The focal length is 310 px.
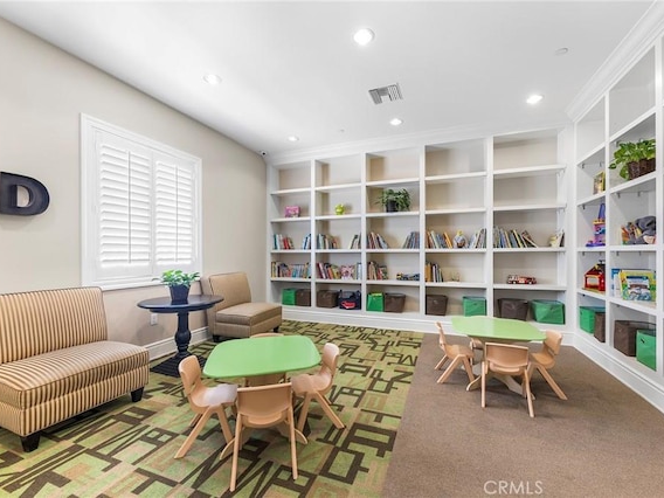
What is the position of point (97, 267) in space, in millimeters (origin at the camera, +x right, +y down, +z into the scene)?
(-2279, 176, 3049)

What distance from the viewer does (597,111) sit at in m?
3.55

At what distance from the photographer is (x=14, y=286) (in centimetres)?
248

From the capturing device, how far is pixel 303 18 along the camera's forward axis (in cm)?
232

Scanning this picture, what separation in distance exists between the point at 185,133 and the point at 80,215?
167 cm

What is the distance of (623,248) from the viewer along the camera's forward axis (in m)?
2.77

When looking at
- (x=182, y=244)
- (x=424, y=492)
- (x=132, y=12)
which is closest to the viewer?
(x=424, y=492)

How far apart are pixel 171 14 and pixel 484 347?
3584 mm

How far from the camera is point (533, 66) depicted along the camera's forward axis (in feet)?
9.38

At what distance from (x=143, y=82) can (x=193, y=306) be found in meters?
2.41

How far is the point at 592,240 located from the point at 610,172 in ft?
3.32

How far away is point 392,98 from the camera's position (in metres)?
3.52

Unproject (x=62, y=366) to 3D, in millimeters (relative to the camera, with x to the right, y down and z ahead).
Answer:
(-1843, 805, 2152)

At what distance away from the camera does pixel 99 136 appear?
3.08m

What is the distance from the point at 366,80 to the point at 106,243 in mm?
3101

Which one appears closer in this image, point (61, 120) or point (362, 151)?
point (61, 120)

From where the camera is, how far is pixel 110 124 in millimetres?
3157

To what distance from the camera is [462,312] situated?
4628mm

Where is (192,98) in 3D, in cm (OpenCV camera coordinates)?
(-160, -173, 356)

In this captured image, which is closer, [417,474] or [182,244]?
[417,474]

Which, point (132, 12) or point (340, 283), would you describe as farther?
point (340, 283)

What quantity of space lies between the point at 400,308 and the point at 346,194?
7.10ft

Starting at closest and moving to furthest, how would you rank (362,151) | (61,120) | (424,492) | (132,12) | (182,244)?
(424,492) < (132,12) < (61,120) < (182,244) < (362,151)
